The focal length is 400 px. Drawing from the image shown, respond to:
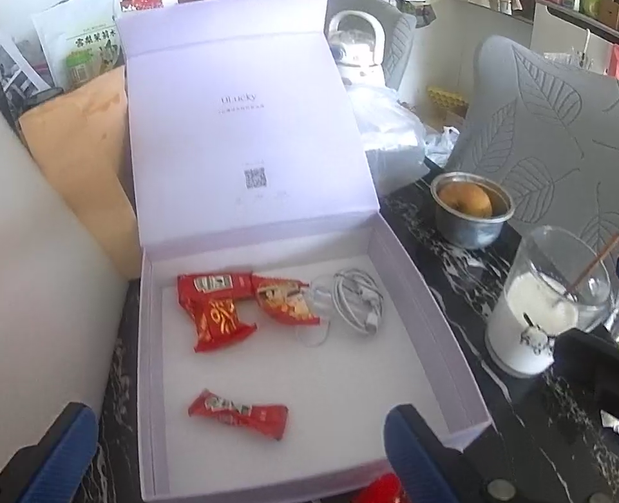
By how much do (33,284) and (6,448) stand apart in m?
0.119

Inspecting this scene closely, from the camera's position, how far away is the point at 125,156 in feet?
1.169

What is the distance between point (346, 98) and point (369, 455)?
33.7 centimetres

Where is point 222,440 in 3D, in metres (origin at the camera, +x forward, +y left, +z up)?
(0.260, 0.061, -0.138)

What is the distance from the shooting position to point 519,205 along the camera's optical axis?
55.3cm

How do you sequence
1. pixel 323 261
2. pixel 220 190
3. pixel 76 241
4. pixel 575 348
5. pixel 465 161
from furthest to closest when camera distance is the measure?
1. pixel 465 161
2. pixel 323 261
3. pixel 220 190
4. pixel 76 241
5. pixel 575 348

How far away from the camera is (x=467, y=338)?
13.48 inches

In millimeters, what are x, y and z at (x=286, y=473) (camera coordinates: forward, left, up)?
(245, 11, -153)

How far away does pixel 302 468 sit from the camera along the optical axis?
0.811ft

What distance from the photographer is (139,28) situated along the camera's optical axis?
0.341 m

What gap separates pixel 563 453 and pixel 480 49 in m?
0.567

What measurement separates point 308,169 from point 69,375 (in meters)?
0.276

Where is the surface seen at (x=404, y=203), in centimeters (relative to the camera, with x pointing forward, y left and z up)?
(49.1, -12.2, 6.2)

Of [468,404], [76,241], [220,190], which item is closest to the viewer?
[468,404]

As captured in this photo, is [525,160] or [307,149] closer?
[307,149]

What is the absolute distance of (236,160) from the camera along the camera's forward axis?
360 mm

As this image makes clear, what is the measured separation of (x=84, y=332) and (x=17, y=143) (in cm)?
16.9

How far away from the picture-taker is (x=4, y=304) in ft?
0.642

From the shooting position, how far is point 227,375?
0.302 metres

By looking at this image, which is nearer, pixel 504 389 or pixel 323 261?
pixel 504 389

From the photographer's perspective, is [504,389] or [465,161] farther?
[465,161]

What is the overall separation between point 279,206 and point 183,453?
0.741 ft

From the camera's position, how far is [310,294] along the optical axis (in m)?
0.344
